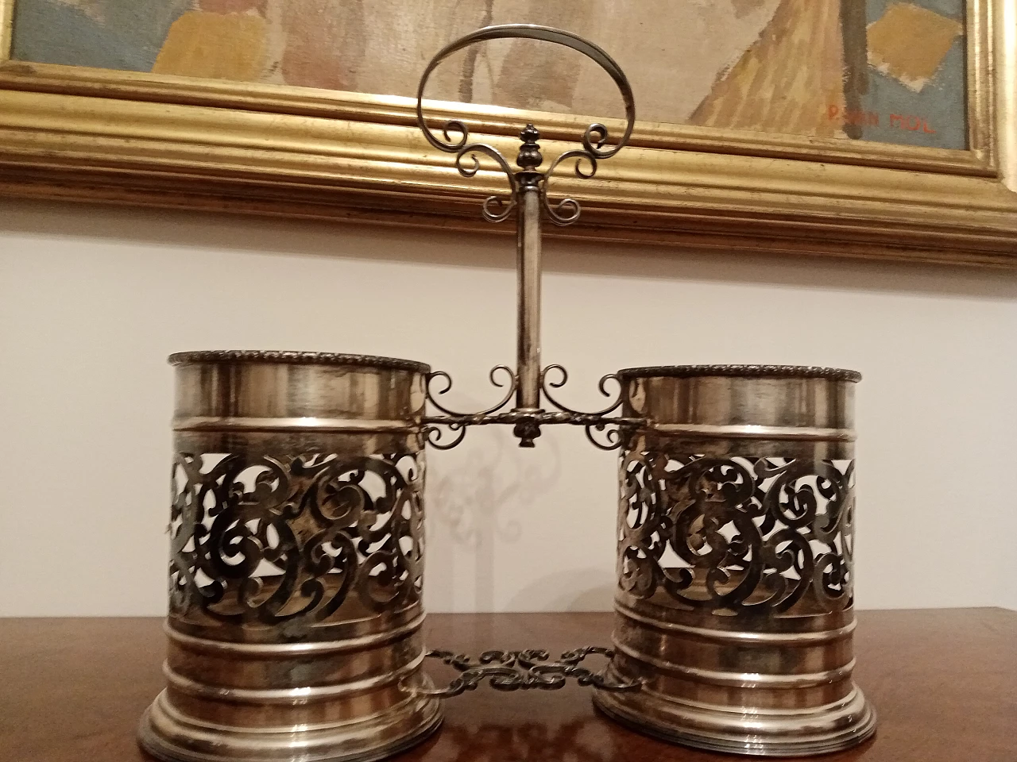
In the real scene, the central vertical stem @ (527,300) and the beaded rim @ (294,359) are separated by 10.7cm, point to point.
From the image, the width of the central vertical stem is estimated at 0.8cm.
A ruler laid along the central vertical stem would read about 10.0cm.
